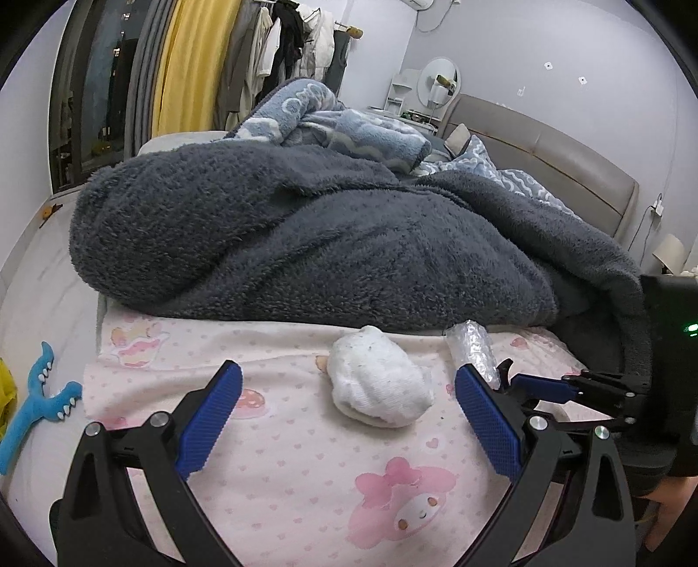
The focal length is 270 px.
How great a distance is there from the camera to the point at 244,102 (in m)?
1.24

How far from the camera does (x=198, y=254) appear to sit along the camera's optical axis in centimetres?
15.5

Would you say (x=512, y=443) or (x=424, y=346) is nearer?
(x=512, y=443)

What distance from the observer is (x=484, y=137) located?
57.92 inches

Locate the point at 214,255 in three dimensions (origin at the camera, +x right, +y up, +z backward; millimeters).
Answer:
(-88, 22, -162)

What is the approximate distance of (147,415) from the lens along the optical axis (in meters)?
0.11

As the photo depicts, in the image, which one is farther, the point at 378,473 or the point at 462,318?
the point at 462,318

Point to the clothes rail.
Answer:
[354,32]

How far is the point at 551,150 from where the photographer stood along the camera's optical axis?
47.01 inches

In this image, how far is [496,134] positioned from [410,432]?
1988mm

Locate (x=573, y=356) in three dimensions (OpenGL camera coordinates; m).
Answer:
(0.317, -0.093, -0.268)

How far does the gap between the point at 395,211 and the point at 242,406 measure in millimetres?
205

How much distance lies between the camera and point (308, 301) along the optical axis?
0.19 m

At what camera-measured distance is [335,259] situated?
0.19m

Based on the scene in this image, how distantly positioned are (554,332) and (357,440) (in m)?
0.34

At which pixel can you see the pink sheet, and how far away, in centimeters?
(279,479), 10.8 centimeters

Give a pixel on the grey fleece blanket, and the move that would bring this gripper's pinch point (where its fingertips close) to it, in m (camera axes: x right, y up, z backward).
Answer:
(305, 244), offset (-0.029, 0.067, -0.055)

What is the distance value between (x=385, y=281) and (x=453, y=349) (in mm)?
80

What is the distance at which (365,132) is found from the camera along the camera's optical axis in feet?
1.45

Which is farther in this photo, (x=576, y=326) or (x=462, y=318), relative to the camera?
(x=576, y=326)
